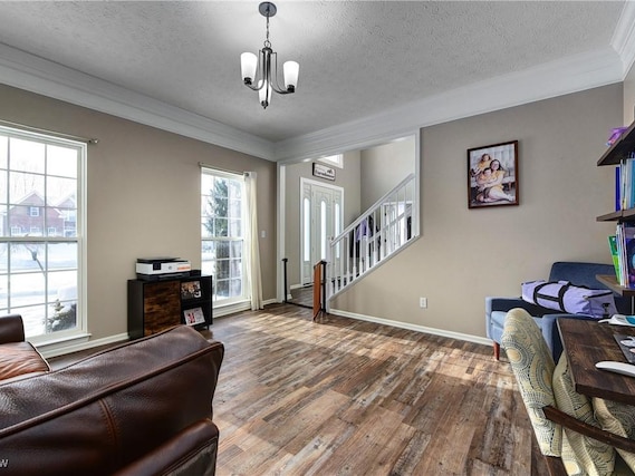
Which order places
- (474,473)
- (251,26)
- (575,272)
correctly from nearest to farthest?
(474,473)
(251,26)
(575,272)

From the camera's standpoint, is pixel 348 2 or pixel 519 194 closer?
pixel 348 2

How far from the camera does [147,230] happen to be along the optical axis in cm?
356

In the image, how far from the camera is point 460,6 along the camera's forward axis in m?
2.18

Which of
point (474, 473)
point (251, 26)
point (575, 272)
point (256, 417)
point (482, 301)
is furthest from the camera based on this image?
point (482, 301)

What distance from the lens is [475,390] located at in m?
2.35

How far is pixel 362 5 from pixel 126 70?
7.52 ft

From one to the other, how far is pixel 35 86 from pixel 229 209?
8.21 ft

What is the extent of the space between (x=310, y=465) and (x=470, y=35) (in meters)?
3.18

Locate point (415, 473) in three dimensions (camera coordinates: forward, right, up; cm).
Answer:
(154, 48, -116)

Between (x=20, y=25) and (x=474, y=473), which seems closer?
(x=474, y=473)

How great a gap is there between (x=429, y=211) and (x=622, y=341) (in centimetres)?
257

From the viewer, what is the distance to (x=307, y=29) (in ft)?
7.77

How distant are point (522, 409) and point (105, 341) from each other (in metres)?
3.80

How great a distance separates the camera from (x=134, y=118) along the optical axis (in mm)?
3430

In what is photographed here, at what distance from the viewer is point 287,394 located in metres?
2.25

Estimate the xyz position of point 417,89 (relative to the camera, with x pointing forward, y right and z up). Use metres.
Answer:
(3.41, 1.09, 1.62)

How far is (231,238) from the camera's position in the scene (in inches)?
184

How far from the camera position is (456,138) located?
139 inches

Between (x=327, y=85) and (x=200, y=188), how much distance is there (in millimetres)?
2137

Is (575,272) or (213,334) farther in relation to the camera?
(213,334)

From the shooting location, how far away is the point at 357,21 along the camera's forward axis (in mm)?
2306

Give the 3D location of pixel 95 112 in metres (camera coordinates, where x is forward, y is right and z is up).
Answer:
(3.13, -2.35, 1.33)
